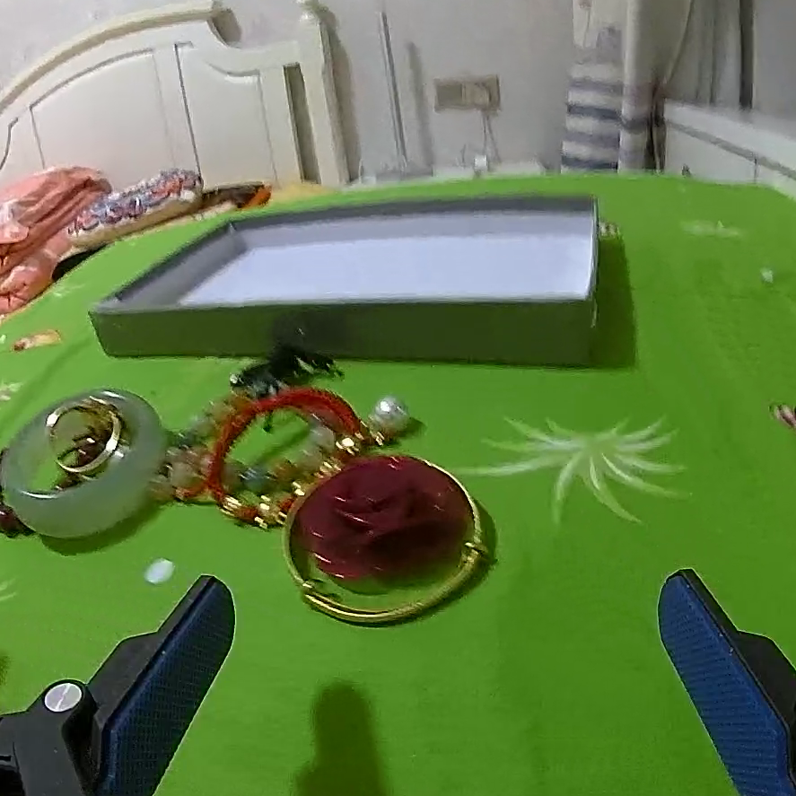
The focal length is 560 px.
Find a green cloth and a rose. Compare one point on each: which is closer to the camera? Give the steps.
Green cloth: at (367, 793), depth: about 10.7 cm
Rose: at (388, 518), depth: about 15.4 cm
Depths: 10.7 < 15.4
Closer to the camera: green cloth
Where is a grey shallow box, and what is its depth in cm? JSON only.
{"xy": [487, 278], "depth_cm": 31.3}
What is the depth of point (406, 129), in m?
1.35
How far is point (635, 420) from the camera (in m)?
0.20
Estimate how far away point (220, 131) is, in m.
1.33
